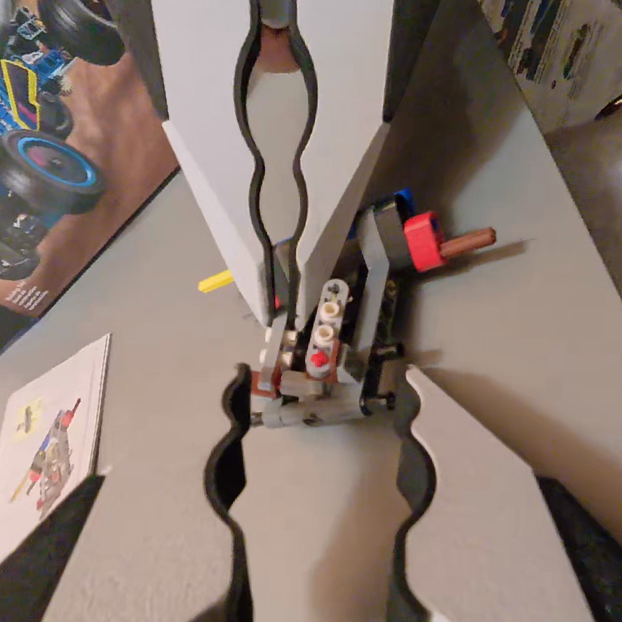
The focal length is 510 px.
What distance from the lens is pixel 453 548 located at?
0.072 metres

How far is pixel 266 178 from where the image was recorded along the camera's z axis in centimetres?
25.9

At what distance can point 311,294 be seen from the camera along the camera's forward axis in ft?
0.534

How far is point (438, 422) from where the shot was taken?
0.349 ft

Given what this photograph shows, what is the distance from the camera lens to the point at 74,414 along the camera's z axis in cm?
26.7

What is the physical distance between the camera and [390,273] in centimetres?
16.5

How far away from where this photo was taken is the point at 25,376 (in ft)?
1.069
